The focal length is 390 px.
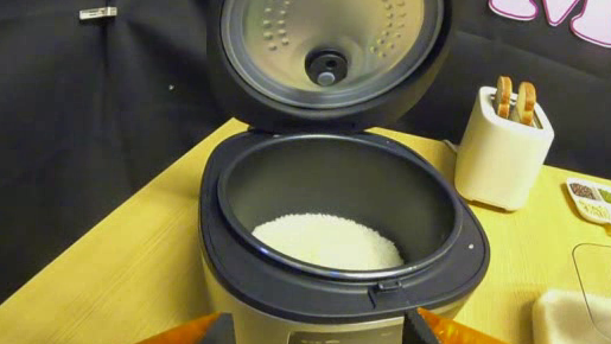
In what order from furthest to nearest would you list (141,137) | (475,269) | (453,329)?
(141,137), (475,269), (453,329)

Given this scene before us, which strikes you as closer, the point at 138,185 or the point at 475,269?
the point at 475,269

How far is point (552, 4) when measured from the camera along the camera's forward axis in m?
0.613

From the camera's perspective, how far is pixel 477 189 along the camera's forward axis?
56.5 cm

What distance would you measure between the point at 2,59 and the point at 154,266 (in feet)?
1.858

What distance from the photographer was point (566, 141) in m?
0.751

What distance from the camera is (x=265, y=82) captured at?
356 mm

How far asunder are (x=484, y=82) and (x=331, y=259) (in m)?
0.607

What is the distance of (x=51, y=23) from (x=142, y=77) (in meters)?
0.288

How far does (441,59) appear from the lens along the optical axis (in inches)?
13.63

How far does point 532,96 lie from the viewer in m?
0.509

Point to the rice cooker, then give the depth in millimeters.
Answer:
(338, 294), 229 millimeters

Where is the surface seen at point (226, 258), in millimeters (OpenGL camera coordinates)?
(-53, -66, -245)

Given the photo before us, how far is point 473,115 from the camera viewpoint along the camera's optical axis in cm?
61.2

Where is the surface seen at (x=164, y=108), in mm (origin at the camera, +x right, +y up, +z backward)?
(-356, 176, -894)

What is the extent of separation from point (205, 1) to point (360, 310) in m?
0.802

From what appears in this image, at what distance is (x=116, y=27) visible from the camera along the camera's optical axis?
2.537 feet

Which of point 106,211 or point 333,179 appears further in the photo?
point 106,211
